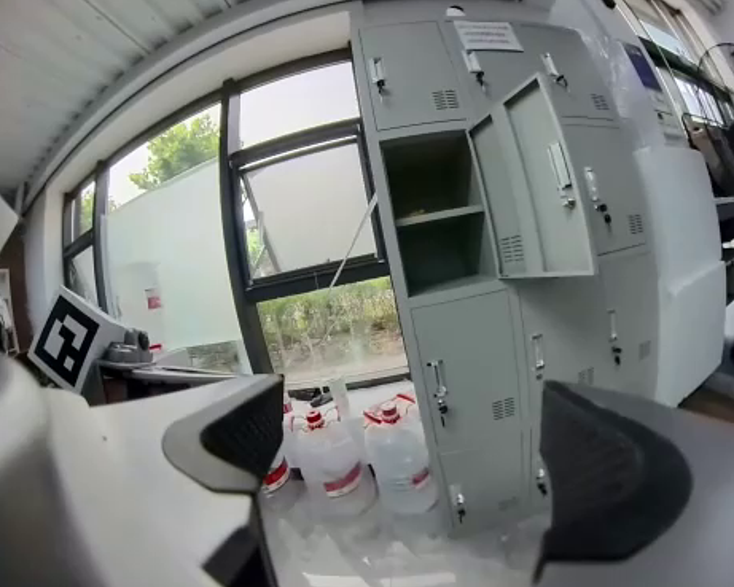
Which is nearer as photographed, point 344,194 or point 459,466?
point 459,466

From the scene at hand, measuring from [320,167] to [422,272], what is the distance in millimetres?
931

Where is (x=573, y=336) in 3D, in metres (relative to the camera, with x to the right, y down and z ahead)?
(0.579, 0.141, 0.533)

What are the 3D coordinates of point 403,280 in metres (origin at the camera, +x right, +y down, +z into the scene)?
(0.090, -0.031, 0.587)

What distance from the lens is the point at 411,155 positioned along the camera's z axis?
662 millimetres

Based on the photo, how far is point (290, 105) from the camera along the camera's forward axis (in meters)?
1.317

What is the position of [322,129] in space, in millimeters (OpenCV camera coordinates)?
(-298, -966, 1253)

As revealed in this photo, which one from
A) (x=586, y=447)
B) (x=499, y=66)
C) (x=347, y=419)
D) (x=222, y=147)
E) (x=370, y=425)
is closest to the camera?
(x=586, y=447)

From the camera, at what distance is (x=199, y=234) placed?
4.884 feet

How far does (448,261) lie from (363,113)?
652mm

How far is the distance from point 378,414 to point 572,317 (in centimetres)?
75.5

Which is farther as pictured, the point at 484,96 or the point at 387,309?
the point at 387,309

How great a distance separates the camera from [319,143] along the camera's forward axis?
1292mm

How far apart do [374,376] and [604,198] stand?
1365 mm

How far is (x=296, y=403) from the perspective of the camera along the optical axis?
135.3cm

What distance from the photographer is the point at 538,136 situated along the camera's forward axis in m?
0.344

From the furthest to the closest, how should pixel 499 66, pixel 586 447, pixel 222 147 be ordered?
pixel 222 147 → pixel 499 66 → pixel 586 447

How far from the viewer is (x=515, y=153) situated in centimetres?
40.5

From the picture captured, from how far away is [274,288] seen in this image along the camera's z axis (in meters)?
1.390

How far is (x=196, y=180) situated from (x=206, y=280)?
0.704m

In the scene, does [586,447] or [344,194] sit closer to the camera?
[586,447]

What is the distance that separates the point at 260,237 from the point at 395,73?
3.992ft

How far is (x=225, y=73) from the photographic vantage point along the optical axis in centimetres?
121.1
